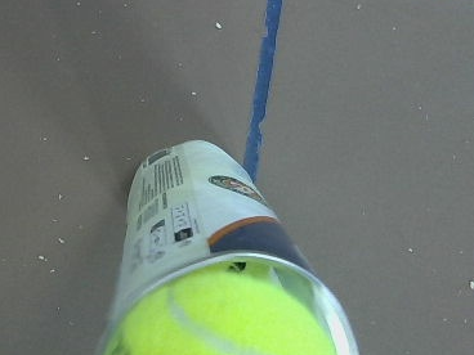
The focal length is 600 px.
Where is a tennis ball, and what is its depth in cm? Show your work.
Location: (219, 335)
Opposite edges: (115, 333), (325, 333)
Apparent size = 325 − 115 = 210 px
Real size ≈ 6.1 cm
Depth = focal length × real size / apparent size = 600 × 6.1 / 210 = 17.4 cm
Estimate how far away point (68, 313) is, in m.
0.39
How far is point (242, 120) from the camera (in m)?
0.38
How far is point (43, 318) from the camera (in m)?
0.39
